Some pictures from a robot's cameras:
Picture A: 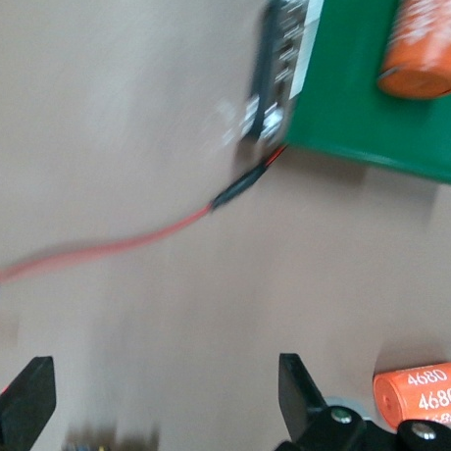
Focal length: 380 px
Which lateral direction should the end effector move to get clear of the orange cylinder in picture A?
left

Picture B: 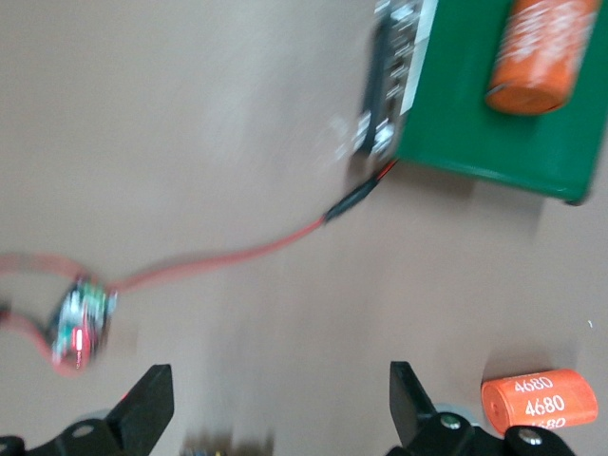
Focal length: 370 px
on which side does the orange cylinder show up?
right

